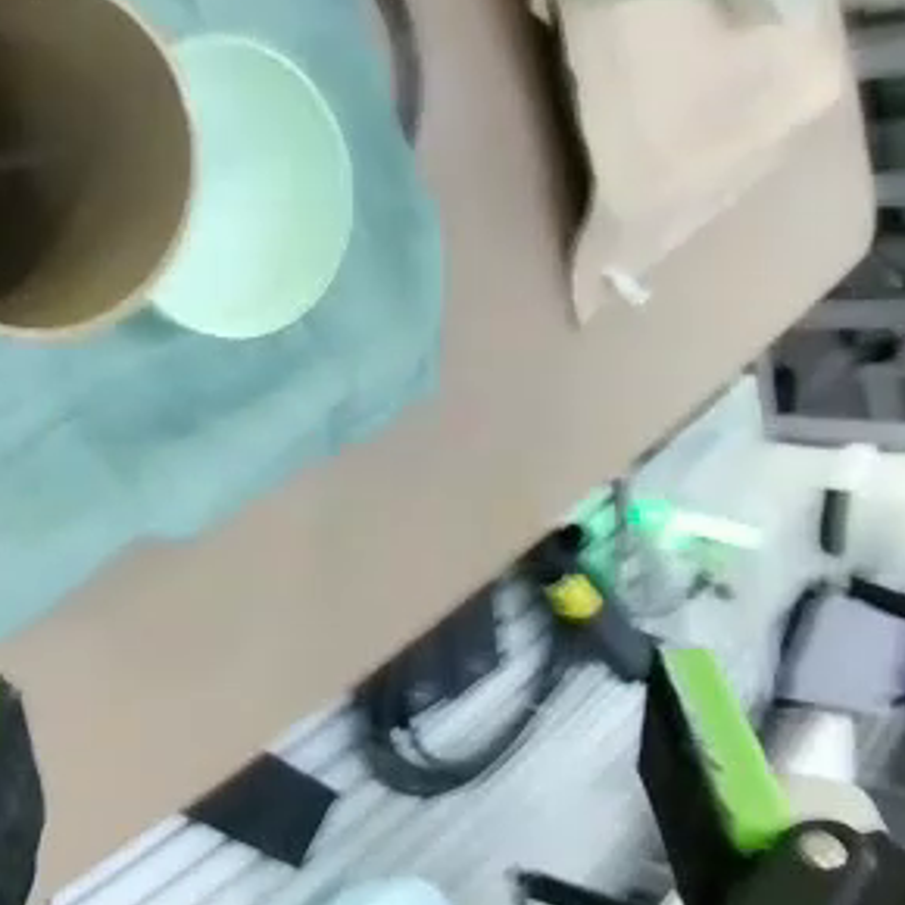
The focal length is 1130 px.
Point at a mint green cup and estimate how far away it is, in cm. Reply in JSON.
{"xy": [260, 254], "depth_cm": 43.4}
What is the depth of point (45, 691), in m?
0.43
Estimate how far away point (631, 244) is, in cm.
68.9
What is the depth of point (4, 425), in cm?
41.3
